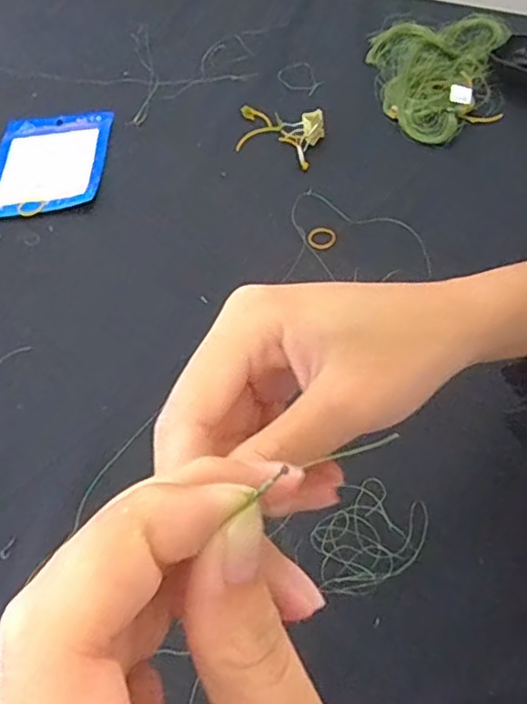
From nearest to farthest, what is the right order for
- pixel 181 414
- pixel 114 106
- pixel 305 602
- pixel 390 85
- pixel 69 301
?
pixel 305 602
pixel 181 414
pixel 69 301
pixel 390 85
pixel 114 106

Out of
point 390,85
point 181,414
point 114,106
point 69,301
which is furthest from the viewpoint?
point 114,106

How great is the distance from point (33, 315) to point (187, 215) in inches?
5.33

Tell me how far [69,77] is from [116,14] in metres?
0.118

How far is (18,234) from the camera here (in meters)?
0.489

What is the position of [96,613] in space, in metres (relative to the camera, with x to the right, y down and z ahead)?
(-0.023, 0.037, 0.094)

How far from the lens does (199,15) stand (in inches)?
24.77

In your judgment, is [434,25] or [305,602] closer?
[305,602]

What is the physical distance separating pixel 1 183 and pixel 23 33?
0.877 ft

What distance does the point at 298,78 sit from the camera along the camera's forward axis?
0.554m

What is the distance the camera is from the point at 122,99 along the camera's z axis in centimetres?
57.9

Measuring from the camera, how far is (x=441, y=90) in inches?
19.48

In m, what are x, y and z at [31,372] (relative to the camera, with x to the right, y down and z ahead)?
(-0.148, 0.012, 0.411)

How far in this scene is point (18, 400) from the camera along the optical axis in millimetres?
399

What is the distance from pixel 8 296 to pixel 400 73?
0.373 meters

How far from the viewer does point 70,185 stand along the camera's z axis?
0.510 meters

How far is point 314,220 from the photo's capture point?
1.476ft

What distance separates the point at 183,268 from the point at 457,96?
269 millimetres

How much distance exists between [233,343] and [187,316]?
0.241 metres

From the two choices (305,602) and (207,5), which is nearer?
(305,602)

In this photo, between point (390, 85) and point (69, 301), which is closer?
point (69, 301)

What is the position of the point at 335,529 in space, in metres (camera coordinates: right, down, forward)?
(0.037, 0.090, 0.323)

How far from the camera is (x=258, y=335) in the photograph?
18.8 centimetres
